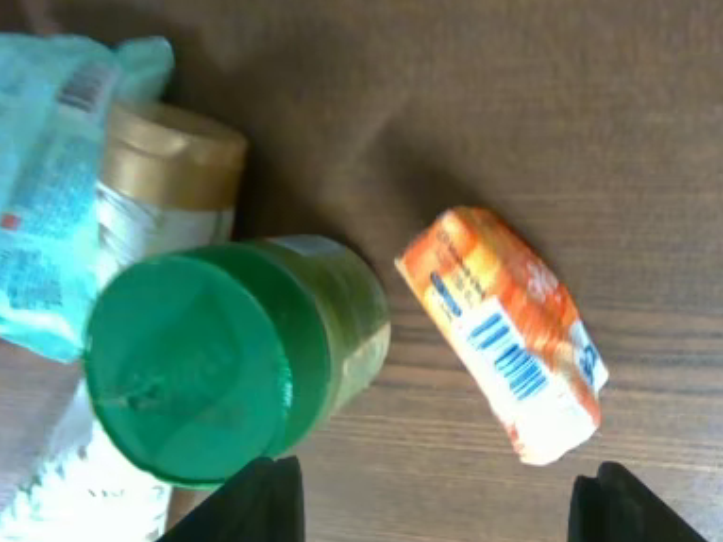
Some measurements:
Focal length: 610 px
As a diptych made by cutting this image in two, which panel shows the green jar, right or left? left
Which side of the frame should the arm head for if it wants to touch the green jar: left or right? left
